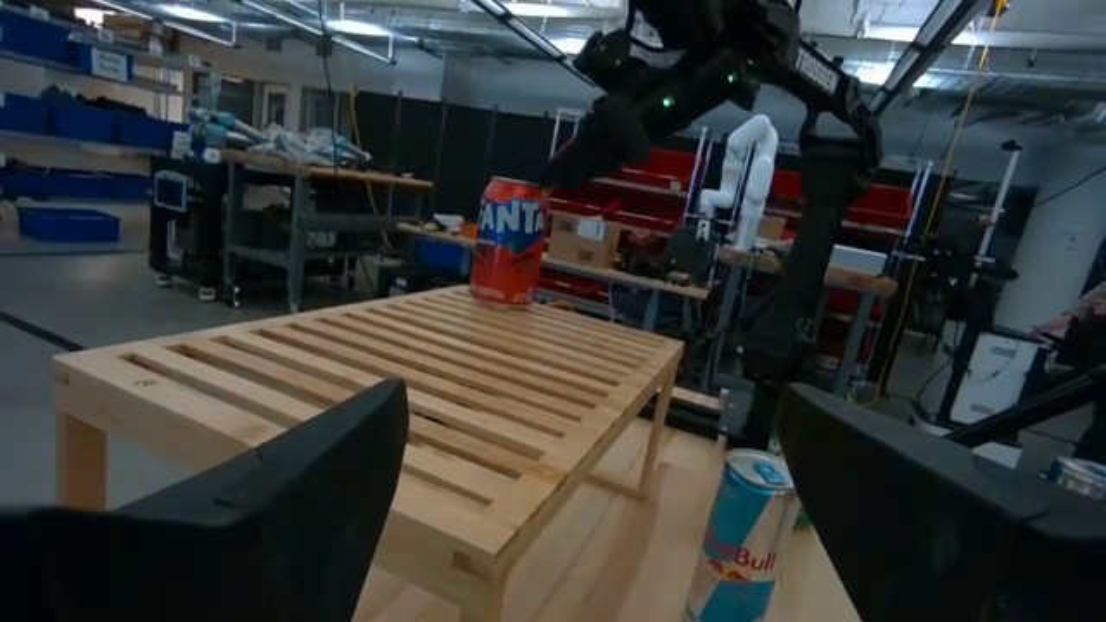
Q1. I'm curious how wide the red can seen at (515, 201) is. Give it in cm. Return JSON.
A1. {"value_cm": 6.2}

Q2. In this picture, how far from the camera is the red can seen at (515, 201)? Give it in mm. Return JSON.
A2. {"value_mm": 509}

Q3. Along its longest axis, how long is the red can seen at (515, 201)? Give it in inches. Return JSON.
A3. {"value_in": 4.5}

